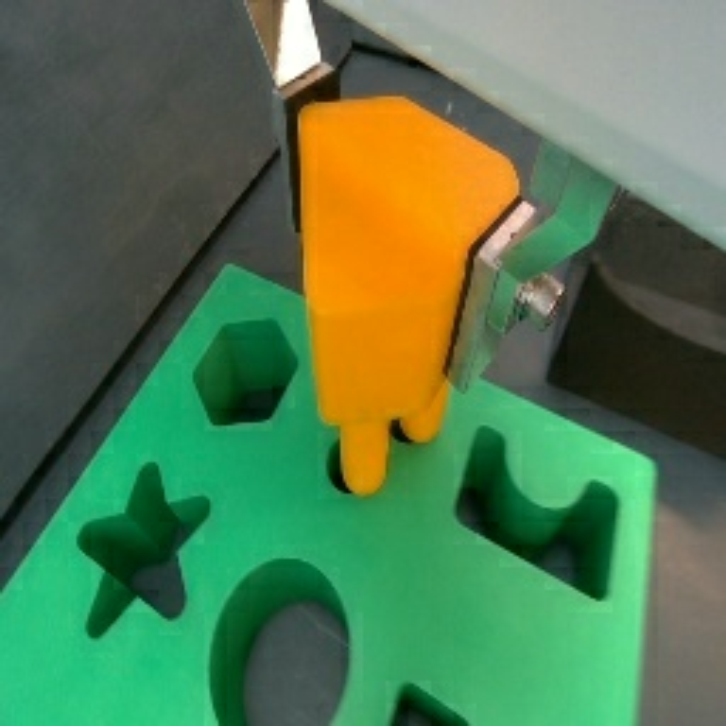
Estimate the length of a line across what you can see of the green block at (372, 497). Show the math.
Physical size ≈ 24.9 cm
Edge pixels: (69, 497), (650, 497)
Size in pixels = 650 - 69 = 581 px
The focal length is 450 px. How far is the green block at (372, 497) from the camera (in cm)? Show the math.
Distance = focal length * physical size / size in pixels = 450 * 24.9 / 581 = 19.3 cm
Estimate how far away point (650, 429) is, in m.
0.25
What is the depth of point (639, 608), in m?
0.16
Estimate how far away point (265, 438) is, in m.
0.20
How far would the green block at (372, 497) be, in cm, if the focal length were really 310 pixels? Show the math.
Distance = focal length * physical size / size in pixels = 310 * 24.9 / 581 = 13.3 cm
